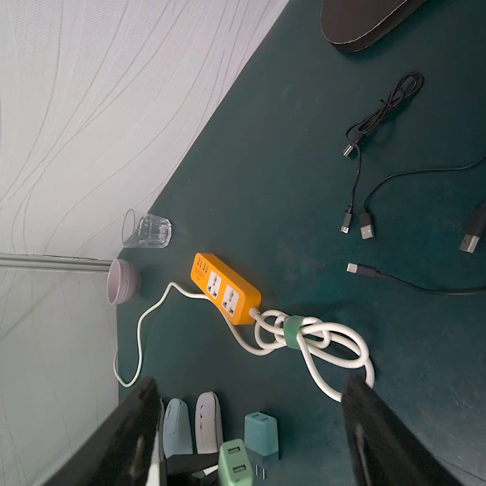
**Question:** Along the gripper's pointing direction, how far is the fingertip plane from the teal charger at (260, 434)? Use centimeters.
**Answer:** Approx. 13.7 centimeters.

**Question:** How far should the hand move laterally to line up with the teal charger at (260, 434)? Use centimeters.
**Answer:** About 1.6 centimeters right.

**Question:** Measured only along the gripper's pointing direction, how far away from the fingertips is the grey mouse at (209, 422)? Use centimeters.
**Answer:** Estimated 19.9 centimeters.

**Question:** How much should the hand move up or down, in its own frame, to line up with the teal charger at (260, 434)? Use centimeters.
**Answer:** Move the gripper 26.6 centimeters down.

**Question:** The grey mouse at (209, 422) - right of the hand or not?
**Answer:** no

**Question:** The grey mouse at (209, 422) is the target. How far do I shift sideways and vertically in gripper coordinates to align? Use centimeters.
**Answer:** Go 5.9 centimeters left and 34.6 centimeters down.

